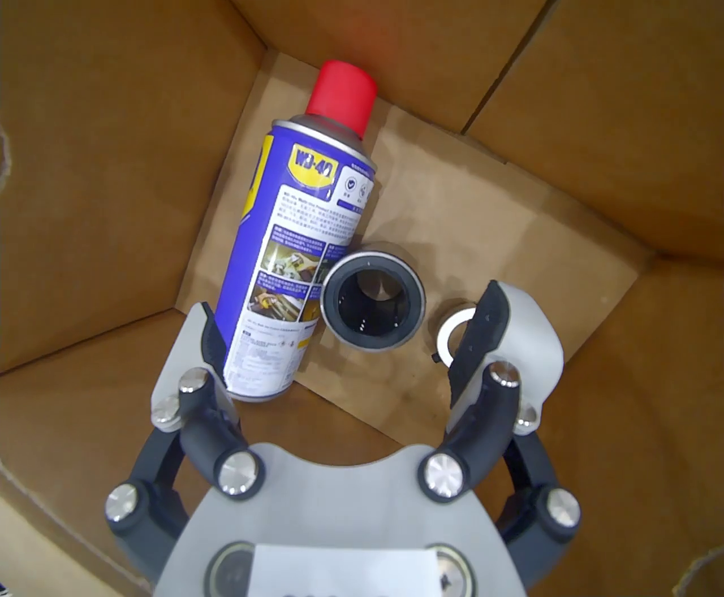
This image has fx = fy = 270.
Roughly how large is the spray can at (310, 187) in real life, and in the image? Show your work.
Actual span ~ 19.3 cm
Edges: (247, 401), (347, 64)
Apparent span = sqrt((347 - 247)**2 + (401 - 64)**2) = 352 px
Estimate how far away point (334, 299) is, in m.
0.13
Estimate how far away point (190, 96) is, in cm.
14.3
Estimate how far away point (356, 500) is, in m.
0.05
